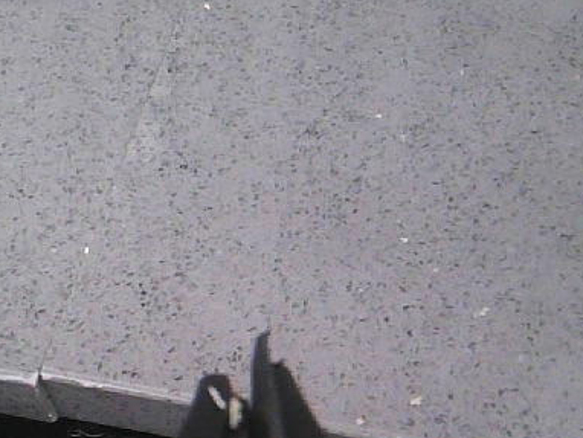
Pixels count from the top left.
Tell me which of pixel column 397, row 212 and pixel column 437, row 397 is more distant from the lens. Pixel column 397, row 212
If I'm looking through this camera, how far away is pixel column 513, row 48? ~40.0 cm
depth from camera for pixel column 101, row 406 ~28.8 cm
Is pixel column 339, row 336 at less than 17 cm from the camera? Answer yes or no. No
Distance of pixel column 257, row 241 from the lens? ~31.8 cm
